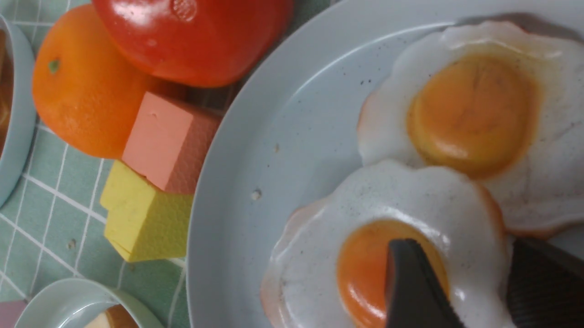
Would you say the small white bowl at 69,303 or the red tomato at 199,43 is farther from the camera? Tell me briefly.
Looks like the small white bowl.
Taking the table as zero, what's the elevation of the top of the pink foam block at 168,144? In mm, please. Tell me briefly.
Its top is 34 millimeters up.
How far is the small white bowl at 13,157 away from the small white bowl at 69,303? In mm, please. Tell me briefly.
approx 132 millimeters
